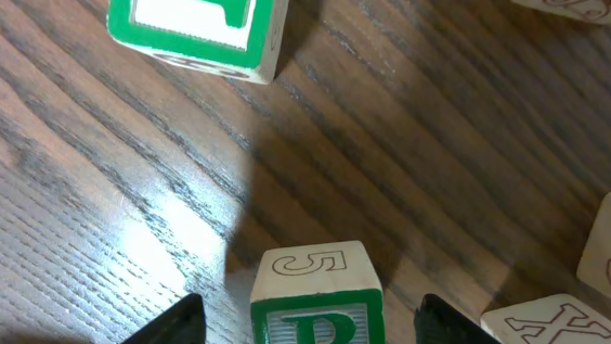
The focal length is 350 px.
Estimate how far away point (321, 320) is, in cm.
7.8
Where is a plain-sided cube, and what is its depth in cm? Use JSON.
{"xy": [551, 330], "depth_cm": 9.7}
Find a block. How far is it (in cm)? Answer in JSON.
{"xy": [316, 297], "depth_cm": 7.7}
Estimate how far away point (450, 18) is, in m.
0.10
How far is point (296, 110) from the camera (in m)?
0.10
